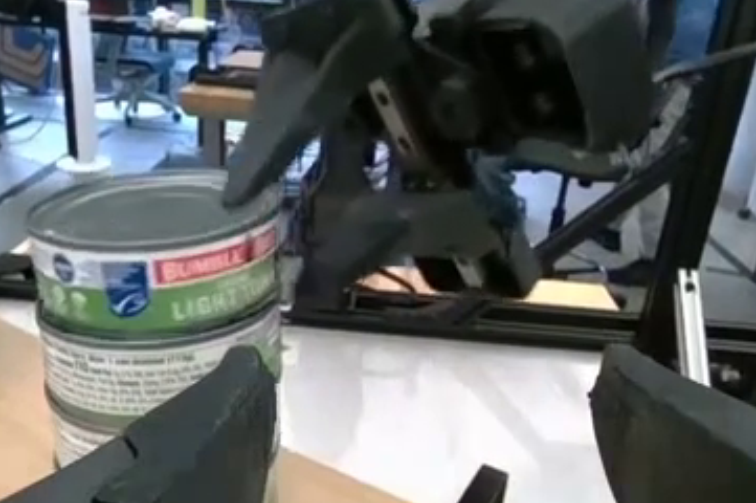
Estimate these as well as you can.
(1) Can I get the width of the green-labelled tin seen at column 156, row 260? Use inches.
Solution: around 2.9in
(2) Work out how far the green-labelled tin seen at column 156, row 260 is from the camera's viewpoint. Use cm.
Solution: around 19.8cm
